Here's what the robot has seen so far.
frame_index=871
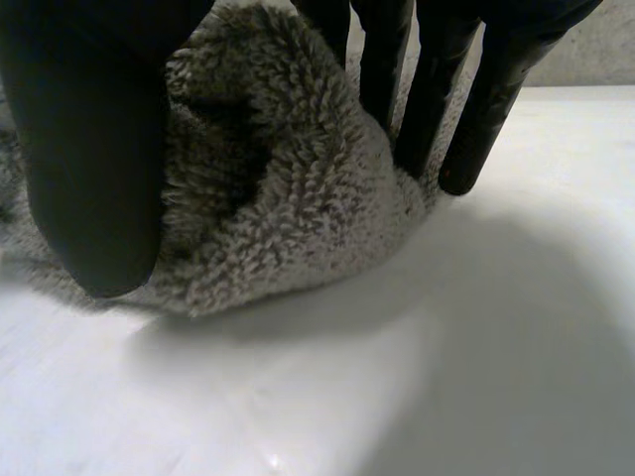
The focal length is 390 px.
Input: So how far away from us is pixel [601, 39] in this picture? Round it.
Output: 49cm
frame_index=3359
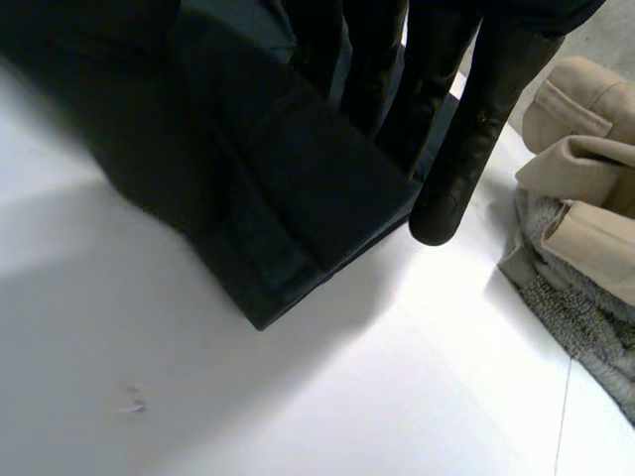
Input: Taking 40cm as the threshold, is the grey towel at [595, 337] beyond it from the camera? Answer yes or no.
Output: no
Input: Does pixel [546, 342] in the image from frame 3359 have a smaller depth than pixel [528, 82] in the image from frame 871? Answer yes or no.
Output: yes
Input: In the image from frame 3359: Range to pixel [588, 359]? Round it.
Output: 22cm
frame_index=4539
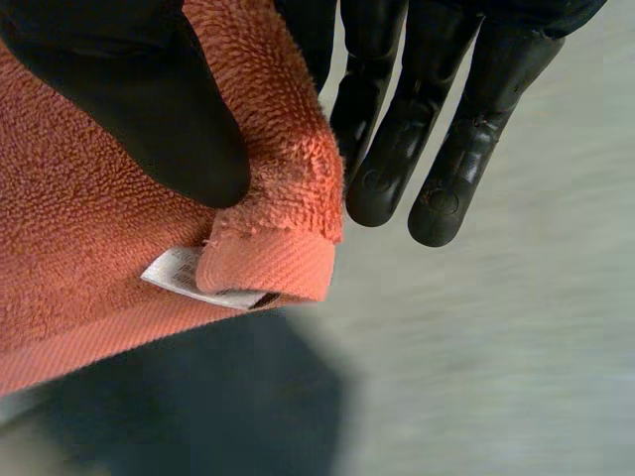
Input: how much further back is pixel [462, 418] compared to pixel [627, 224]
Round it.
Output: 12cm
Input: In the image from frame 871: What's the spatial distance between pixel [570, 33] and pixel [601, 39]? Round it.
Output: 4cm
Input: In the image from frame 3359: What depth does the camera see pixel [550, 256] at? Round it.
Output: 22cm
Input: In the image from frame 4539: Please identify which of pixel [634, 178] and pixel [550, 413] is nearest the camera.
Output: pixel [634, 178]
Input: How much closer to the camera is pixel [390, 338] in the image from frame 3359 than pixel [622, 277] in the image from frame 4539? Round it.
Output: 37cm
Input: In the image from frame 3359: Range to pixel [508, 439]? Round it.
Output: 16cm
